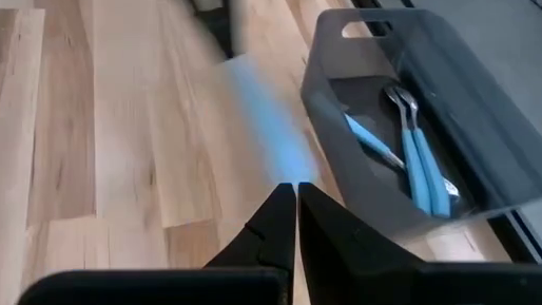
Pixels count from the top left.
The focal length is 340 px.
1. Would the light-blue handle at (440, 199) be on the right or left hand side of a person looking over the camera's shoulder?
right
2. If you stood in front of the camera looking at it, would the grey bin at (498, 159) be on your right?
no
